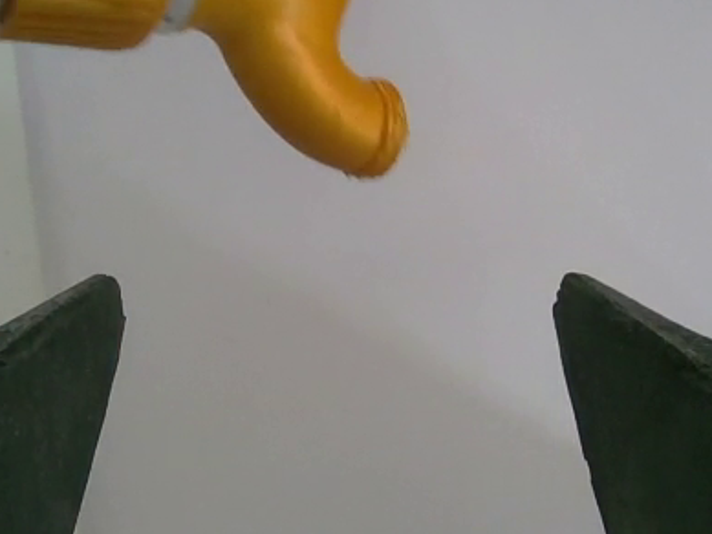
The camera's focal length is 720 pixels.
[request] Based on this photo, what's the distance between the spot at pixel (x=317, y=291) and the spot at pixel (x=268, y=55)? (in cm) Round it. Answer in JSON.
[reply] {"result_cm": 62}
[request] Which is nearer to us in this shot, the spot at pixel (x=154, y=103) or the spot at pixel (x=13, y=388)? Answer in JSON.
[reply] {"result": "spot at pixel (x=13, y=388)"}
[request] For my depth test, please say which of the spot at pixel (x=317, y=291) and the spot at pixel (x=83, y=366) is the farther object. Answer in JSON.
[reply] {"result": "spot at pixel (x=317, y=291)"}
